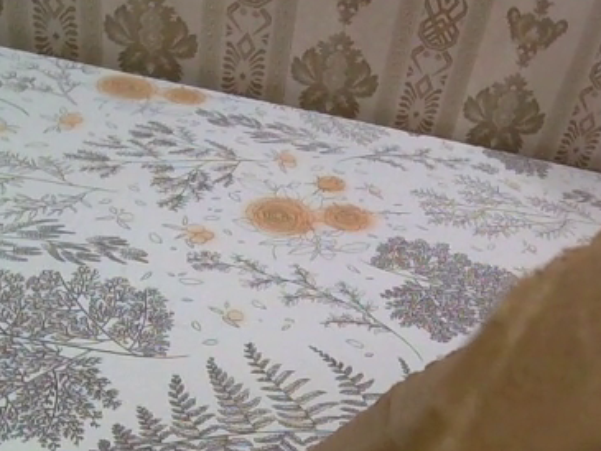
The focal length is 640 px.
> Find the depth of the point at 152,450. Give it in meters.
0.244m
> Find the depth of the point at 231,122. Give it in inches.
18.8in
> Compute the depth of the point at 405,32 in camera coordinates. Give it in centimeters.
49.7cm
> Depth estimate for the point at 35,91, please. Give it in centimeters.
46.8cm
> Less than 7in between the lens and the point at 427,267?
No
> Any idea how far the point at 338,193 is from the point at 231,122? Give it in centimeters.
10.6cm
